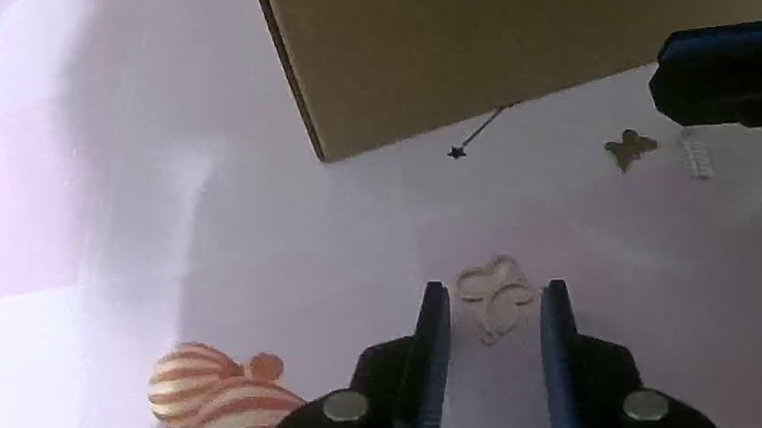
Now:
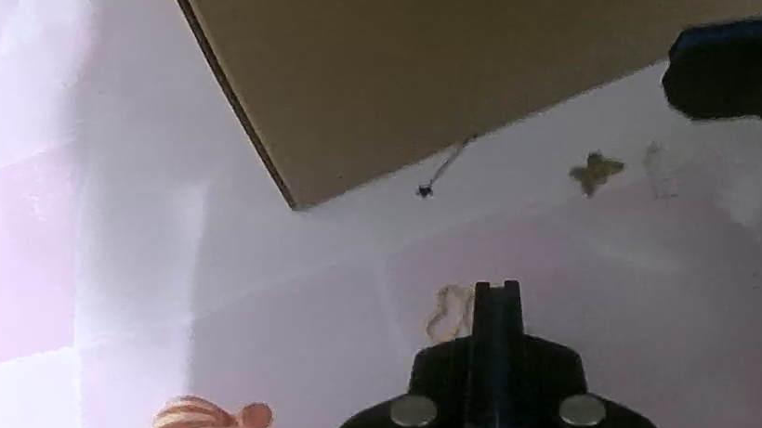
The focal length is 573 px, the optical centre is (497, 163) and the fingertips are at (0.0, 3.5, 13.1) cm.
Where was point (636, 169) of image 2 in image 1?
[671, 148]
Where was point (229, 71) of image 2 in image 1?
[277, 7]
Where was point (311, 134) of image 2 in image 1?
[349, 84]
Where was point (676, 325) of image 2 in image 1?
[706, 309]
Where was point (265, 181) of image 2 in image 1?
[297, 130]
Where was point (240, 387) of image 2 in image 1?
[250, 337]
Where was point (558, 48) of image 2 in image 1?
[604, 20]
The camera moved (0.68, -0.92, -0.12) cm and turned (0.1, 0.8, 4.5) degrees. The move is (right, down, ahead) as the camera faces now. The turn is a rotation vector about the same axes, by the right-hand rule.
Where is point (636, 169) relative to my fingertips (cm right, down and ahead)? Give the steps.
Match in image 1: (671, 148)
Lens distortion: small
With the camera's turn undone = (671, 148) rotated by (-0.1, -0.8, -4.5) degrees = (661, 136)
Disparity in y = 136 - 169 = -33 px
Pixels from centre = 136 - 163 = -27 px
Depth = (focal length × move down - pixels from centre × move ahead) / disparity = (573 × (-0.92) - (-27) × (-0.12)) / (-33) = (-527.16 - 3.24) / (-33) = -530.4 / (-33) = 16.1 cm
Right of the camera = (x - centre x) × depth / focal length = (636 - 497) × 16.1 / 573 = 3.9 cm
Down from the camera = (y - centre y) × depth / focal length = (169 - 163) × 16.1 / 573 = 0.2 cm
Offset = (right, down, depth) - fingertips = (3.9, 0.2, 16.1) - (0.0, 3.5, 13.1) = (3.9, -3.3, 3.0) cm
Would closing now pinch that exact spot? no
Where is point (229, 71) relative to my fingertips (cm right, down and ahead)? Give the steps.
Match in image 1: (277, 7)
Lens distortion: significant, but it mostly cancels in the depth
With the camera's turn undone = (277, 7) rotated by (-0.1, -0.8, -4.5) degrees = (256, 25)
Disparity in y = 25 - 71 = -46 px
Pixels from centre = 25 - 163 = -138 px
Depth = (focal length × move down - pixels from centre × move ahead) / disparity = (573 × (-0.92) - (-138) × (-0.12)) / (-46) = (-527.16 - 16.56) / (-46) = -543.72 / (-46) = 11.8 cm
Right of the camera ≈ -6.0 cm
Down from the camera ≈ -2.1 cm
Offset = (right, down, depth) - fingertips = (-6.0, -2.1, 11.8) - (0.0, 3.5, 13.1) = (-6.0, -5.6, -1.3) cm
Would closing now pinch that exact spot? no
